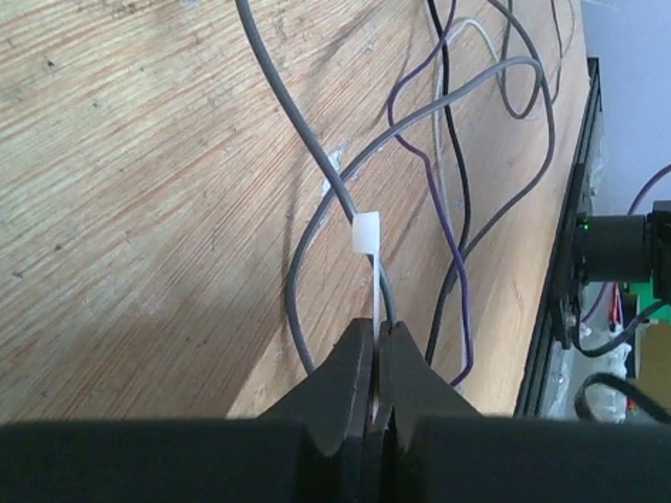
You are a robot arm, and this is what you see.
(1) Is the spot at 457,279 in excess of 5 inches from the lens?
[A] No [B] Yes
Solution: B
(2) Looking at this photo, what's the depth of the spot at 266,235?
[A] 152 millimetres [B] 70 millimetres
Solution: A
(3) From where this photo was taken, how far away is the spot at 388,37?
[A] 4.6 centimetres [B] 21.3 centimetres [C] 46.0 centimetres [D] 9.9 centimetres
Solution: B
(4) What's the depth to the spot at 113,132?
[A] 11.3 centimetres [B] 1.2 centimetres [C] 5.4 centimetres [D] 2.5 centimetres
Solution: A
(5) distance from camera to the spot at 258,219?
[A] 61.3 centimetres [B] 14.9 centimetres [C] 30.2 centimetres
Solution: B
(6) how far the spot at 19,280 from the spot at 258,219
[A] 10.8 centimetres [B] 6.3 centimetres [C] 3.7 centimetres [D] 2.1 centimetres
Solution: B
